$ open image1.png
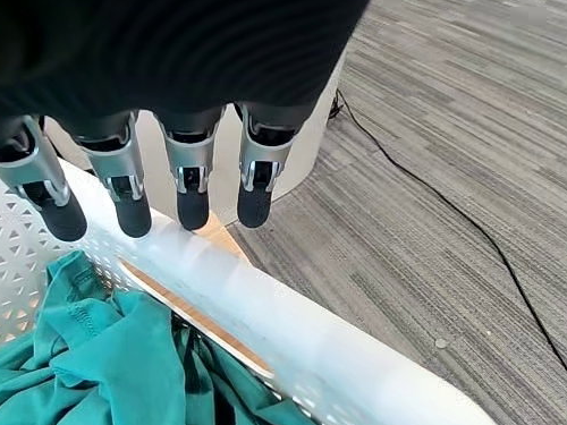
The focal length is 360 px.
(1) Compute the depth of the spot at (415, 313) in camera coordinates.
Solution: 719 mm
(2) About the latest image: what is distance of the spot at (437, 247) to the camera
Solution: 789 mm
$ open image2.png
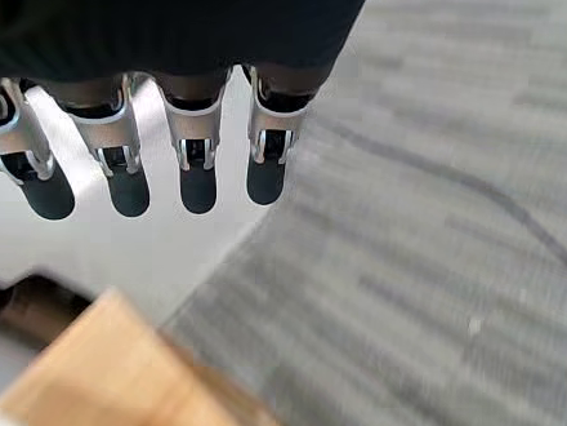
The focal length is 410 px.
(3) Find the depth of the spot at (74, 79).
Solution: 63 mm
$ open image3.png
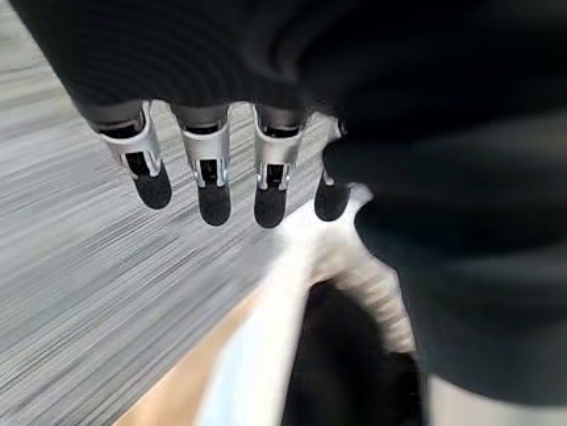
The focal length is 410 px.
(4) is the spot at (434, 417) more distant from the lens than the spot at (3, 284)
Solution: no
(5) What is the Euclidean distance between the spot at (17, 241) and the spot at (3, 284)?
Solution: 83 mm
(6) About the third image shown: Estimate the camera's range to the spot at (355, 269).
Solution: 241 mm
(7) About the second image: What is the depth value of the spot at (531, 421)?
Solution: 578 mm
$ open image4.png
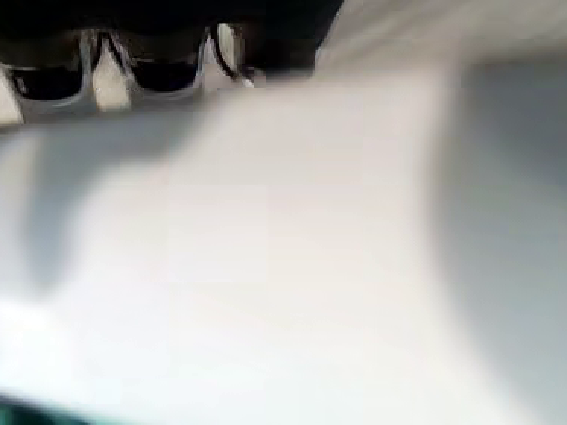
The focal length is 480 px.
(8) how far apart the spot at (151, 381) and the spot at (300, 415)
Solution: 22 mm
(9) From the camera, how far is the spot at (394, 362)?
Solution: 65 mm
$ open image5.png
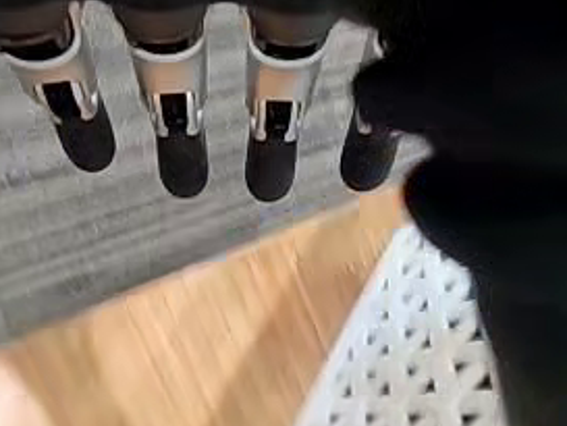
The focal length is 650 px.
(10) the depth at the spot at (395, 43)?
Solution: 64 mm
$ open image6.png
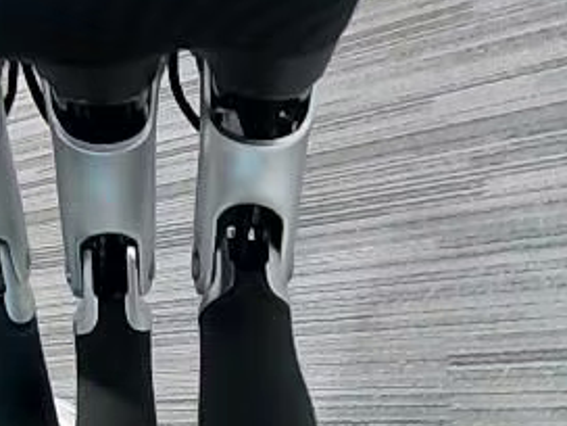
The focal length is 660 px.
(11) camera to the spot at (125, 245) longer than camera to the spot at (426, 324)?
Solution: no
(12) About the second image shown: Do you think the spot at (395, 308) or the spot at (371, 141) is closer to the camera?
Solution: the spot at (395, 308)
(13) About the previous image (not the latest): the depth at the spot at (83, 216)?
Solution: 620 mm
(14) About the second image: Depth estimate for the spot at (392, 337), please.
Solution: 697 mm
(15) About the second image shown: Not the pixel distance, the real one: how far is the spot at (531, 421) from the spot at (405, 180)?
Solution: 442 mm
